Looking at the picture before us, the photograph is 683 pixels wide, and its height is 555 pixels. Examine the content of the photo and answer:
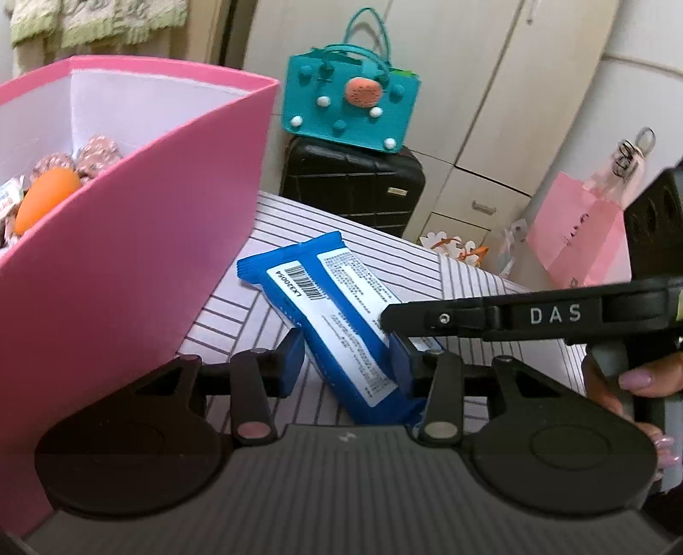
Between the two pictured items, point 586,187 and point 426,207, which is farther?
point 426,207

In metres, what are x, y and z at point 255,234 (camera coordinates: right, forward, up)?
(-0.062, 0.218, 0.021)

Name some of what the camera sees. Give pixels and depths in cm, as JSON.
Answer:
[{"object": "blue packet", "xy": [337, 316], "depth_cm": 16.2}]

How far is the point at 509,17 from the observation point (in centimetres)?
59.2

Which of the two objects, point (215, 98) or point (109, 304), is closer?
point (109, 304)

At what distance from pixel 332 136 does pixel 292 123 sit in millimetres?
98

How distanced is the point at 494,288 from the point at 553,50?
90.2 centimetres

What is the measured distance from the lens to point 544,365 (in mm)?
202

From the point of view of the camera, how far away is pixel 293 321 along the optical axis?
162 mm

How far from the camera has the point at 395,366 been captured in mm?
125

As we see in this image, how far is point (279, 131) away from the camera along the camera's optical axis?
85.7cm

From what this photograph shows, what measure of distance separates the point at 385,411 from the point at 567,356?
19.3cm

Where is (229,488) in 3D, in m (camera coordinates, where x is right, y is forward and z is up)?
(-0.018, 0.038, -0.035)

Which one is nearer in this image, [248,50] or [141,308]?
[141,308]

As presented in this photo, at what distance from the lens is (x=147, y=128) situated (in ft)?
0.575

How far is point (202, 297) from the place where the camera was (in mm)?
155

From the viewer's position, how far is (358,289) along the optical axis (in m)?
0.180

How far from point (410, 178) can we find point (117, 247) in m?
0.729
